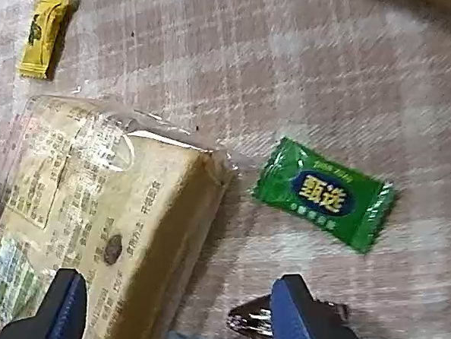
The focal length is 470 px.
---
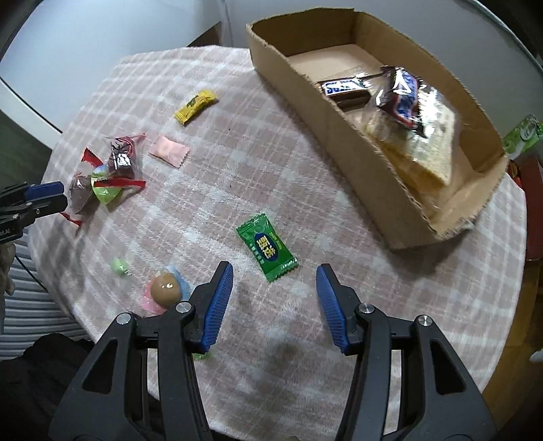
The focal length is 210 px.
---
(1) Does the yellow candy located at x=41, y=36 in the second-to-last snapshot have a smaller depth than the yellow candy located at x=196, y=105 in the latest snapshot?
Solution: No.
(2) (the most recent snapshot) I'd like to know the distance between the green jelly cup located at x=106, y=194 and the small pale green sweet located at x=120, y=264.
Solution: Around 7.5 cm.
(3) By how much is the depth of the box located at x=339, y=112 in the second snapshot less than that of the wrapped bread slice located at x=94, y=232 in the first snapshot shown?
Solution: 5.7 cm.
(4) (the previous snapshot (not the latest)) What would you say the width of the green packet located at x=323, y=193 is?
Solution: Around 2.2 cm.
